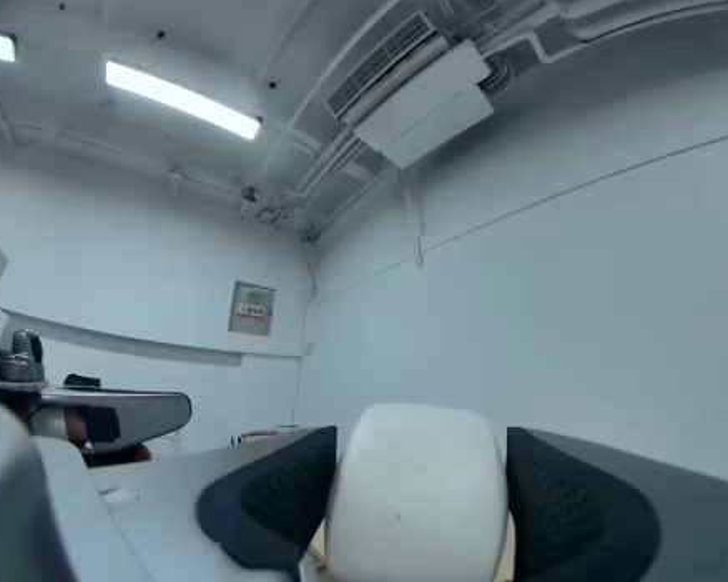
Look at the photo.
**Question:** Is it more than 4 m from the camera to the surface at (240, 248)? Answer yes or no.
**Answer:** no

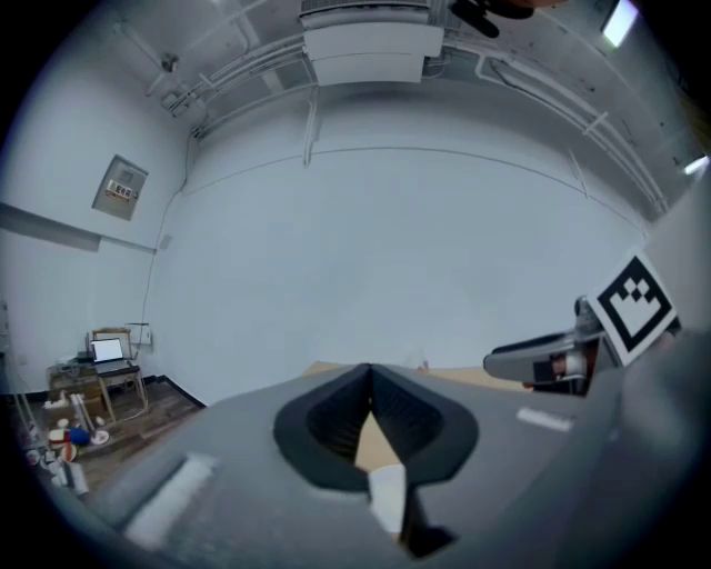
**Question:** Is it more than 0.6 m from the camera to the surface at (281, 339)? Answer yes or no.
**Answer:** yes

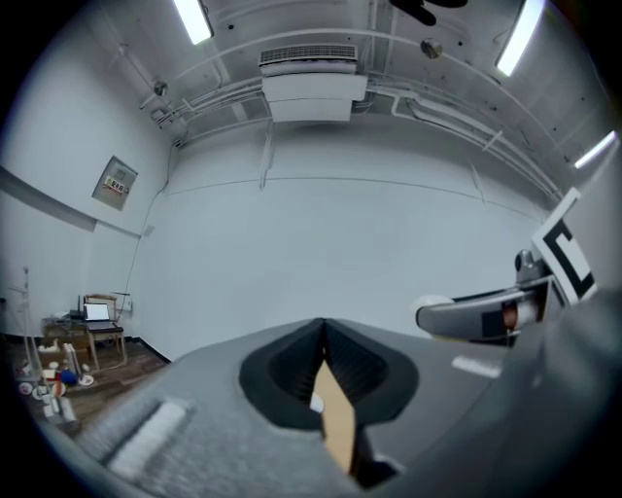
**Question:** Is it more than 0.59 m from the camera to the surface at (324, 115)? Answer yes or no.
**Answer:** yes

